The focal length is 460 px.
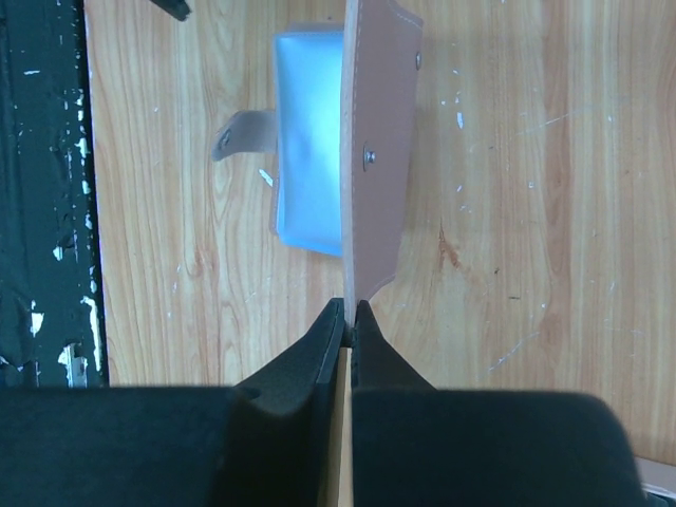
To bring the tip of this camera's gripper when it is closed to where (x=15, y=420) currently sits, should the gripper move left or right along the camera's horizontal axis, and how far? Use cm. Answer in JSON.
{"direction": "left", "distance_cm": 2.7}

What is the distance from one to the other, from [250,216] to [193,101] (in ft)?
0.237

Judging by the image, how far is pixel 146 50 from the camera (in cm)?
26.4

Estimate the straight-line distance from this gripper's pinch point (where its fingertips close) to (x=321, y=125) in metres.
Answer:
0.084

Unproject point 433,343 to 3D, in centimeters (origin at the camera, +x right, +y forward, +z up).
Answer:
(5.6, 26.1, -5.2)

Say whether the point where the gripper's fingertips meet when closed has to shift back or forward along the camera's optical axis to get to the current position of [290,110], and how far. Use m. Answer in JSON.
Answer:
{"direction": "forward", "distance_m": 0.046}

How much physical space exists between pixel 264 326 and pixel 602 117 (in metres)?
0.226

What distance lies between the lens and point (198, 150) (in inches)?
10.44

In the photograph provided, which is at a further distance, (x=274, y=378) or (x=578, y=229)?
(x=578, y=229)

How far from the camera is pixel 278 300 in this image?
267mm

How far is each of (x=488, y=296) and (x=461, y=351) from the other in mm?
36

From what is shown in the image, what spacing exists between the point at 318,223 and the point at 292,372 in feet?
0.416

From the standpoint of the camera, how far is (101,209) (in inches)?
10.74

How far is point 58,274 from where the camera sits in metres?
0.279

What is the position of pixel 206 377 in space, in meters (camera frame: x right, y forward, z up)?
(-0.077, 0.275, -0.074)

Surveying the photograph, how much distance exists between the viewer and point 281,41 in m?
0.191

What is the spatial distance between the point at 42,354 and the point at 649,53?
0.391 m

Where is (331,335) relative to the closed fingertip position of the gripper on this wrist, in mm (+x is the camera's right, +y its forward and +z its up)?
(-5, -41, -1)

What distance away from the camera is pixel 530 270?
0.252m

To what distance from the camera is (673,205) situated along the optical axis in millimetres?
242

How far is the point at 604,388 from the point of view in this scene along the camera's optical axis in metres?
0.253

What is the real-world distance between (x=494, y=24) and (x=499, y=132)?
5.9 cm

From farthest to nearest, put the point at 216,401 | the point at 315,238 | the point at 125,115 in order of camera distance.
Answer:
the point at 125,115
the point at 315,238
the point at 216,401

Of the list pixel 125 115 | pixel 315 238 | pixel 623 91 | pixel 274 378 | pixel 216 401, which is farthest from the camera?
pixel 125 115

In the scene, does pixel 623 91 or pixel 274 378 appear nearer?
pixel 274 378

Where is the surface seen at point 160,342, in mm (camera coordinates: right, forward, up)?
(-105, 276, -53)
